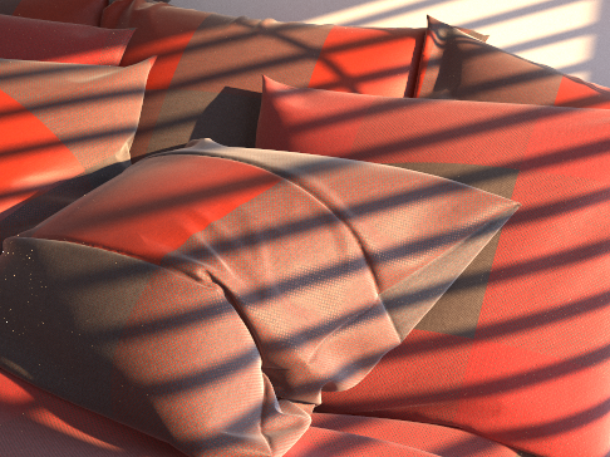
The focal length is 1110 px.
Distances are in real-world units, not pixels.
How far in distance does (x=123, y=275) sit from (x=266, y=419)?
9.6 inches

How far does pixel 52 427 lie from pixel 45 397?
6cm

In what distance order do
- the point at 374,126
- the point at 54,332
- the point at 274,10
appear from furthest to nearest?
the point at 274,10
the point at 374,126
the point at 54,332

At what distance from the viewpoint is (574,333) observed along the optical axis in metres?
1.46

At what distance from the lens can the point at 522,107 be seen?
1699 millimetres

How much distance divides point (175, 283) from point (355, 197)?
29cm

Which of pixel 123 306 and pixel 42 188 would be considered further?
pixel 42 188

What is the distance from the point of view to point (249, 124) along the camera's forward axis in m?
1.97

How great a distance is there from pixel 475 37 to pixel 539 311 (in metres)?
0.79

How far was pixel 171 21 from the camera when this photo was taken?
2.16 metres

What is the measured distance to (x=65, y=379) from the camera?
1349 mm

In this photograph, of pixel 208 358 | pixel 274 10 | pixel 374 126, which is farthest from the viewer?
pixel 274 10

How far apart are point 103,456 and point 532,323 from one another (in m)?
0.58

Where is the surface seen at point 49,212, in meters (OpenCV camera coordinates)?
(-0.40, -0.02, 1.77)

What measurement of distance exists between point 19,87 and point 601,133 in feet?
3.13

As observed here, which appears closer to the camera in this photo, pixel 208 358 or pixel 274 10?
pixel 208 358

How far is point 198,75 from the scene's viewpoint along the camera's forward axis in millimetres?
2043

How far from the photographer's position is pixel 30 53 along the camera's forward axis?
6.81 ft

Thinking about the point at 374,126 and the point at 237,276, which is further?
the point at 374,126

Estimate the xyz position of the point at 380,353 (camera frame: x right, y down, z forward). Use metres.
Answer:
(0.10, 0.17, 1.46)

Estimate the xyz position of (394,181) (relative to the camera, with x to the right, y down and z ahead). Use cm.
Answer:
(12, -6, 150)

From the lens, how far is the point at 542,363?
1.44m

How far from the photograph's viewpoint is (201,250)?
1.35 m
